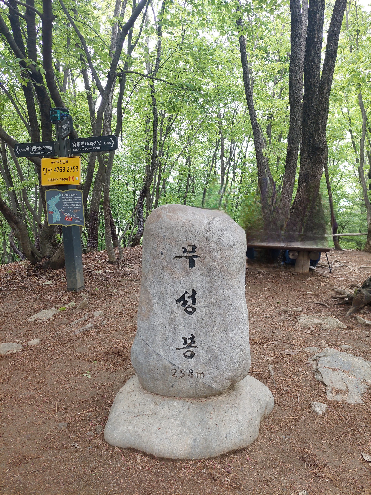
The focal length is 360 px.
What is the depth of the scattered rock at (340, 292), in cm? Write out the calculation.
Edges: (332, 289), (349, 292)
Actual span ≈ 21.3 cm
Span in the image = √((349 − 332)² + (292 − 289)²) = 17 px
Distance from the camera = focal length × actual span / span in the image = 360 × 21.3 / 17 = 451.1 cm
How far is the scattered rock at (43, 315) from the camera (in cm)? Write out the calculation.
Edges: (31, 321), (55, 308)
Actual span ≈ 31.0 cm
Span in the image = √((55 − 31)² + (321 − 308)²) = 27 px
Distance from the camera = focal length × actual span / span in the image = 360 × 31.0 / 27 = 413.3 cm
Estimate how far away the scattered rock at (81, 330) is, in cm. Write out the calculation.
Edges: (72, 334), (93, 324)
Actual span ≈ 22.9 cm
Span in the image = √((93 − 72)² + (334 − 324)²) = 23 px
Distance from the camera = focal length × actual span / span in the image = 360 × 22.9 / 23 = 358.4 cm
